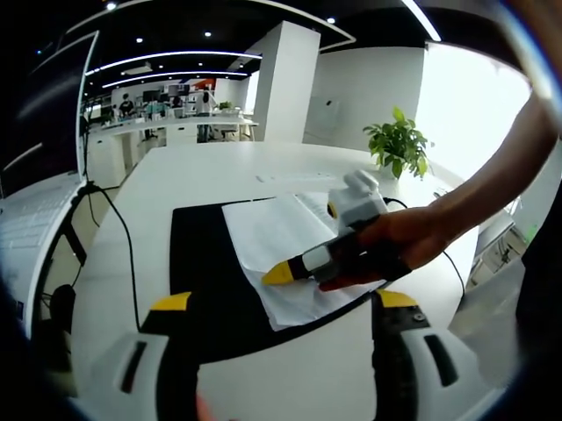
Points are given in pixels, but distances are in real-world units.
* **range the spot at pixel 172,148 to the spot at pixel 344,155:** 1.02 meters
* **line length the spot at pixel 240,188 to the spot at pixel 288,96:** 2.70 meters
* **the spot at pixel 344,155-to-spot at pixel 190,109 depth gap:** 2.50 meters
* **farther from lens, the spot at pixel 319,98 or the spot at pixel 240,188:** the spot at pixel 319,98
* **depth of the spot at pixel 172,148:** 0.79 meters
* **the spot at pixel 288,96 z-depth:** 2.54 meters
* **the spot at pixel 359,133 range from camera:** 2.70 meters
* **the spot at pixel 359,133 distance from the spot at pixel 319,98:** 1.18 meters
